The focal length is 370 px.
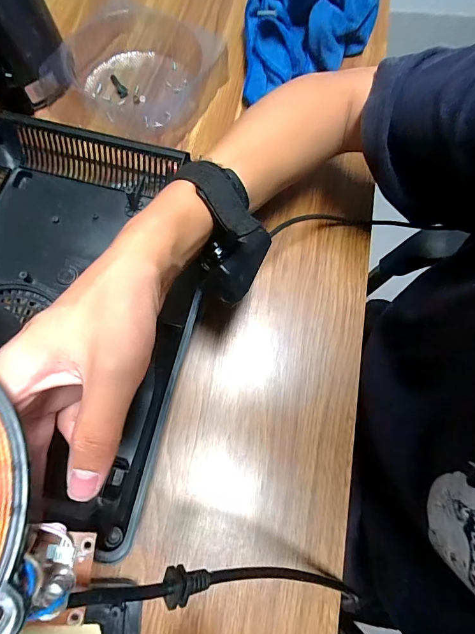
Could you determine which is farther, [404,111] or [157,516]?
[157,516]

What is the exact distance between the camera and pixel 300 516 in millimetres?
315

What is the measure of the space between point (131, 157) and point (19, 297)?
0.178 meters

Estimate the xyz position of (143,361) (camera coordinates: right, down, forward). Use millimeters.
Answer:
(-45, 20, 174)

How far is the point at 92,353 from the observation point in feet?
0.550

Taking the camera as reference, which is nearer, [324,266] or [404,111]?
[404,111]

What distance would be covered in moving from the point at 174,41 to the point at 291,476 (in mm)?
515

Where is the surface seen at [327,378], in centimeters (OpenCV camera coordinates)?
(8.3, 5.6, 35.2)

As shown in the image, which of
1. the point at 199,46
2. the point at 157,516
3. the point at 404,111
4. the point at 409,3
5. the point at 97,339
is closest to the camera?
the point at 97,339

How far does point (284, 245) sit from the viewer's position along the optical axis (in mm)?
389

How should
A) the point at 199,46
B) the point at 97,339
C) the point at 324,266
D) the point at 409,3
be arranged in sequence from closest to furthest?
the point at 97,339
the point at 324,266
the point at 199,46
the point at 409,3

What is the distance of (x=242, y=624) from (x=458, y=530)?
0.570 feet

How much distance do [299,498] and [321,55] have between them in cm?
50.5

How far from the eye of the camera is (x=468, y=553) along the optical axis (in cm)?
23.5

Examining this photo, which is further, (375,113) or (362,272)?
(362,272)

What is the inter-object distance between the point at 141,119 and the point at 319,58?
0.239m

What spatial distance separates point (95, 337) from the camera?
0.170 metres

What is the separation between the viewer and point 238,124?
0.267 m

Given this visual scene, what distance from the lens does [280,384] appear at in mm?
348

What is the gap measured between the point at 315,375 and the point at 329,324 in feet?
0.172

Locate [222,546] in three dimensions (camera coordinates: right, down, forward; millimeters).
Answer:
(-13, 183, 304)

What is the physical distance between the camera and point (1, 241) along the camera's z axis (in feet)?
1.161

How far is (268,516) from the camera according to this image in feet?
1.035
